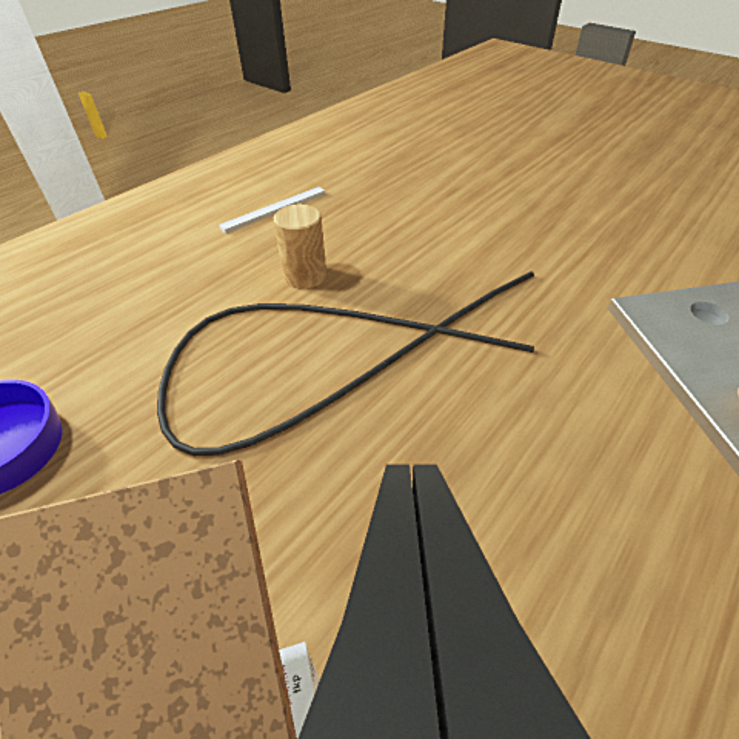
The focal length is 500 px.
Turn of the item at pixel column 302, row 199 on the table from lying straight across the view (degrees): 40
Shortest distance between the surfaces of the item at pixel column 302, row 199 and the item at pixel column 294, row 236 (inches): 3.0
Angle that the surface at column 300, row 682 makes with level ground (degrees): 0
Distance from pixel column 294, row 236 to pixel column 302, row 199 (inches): 5.2
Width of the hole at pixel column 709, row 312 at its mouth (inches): 1.0
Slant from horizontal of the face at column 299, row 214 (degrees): 0
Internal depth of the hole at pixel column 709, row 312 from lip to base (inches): 0.3
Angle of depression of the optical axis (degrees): 47
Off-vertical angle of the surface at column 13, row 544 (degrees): 58
